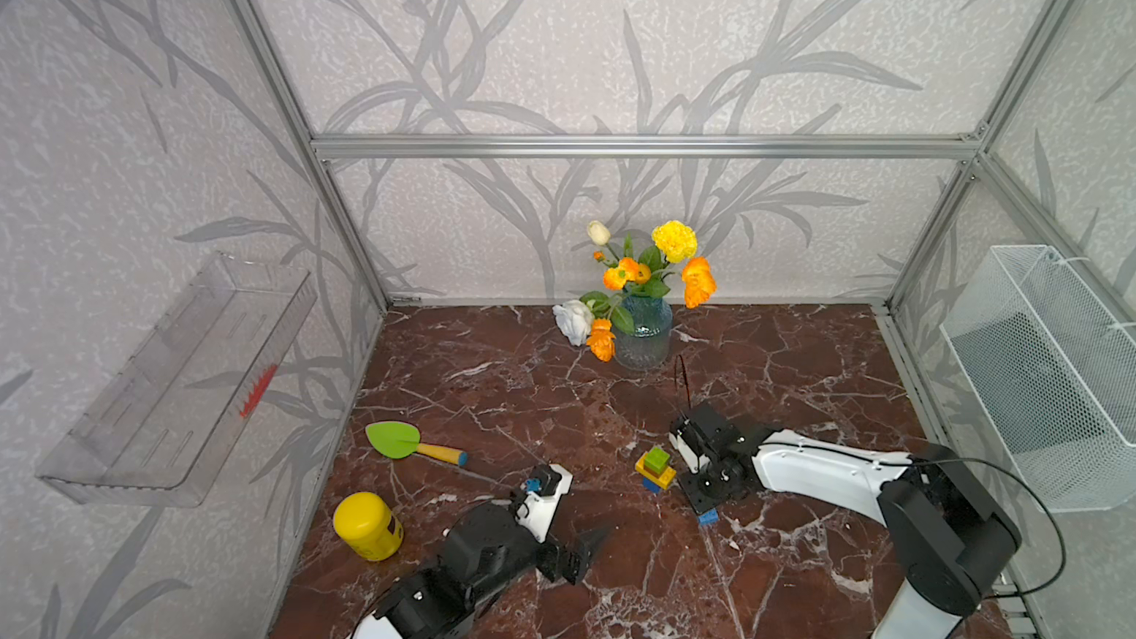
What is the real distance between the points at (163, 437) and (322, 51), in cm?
61.9
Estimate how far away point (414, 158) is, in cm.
99.9
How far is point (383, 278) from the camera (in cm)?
120.6
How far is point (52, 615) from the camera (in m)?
0.55
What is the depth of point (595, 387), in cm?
108.7
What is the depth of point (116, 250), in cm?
61.6
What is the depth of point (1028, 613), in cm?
84.3
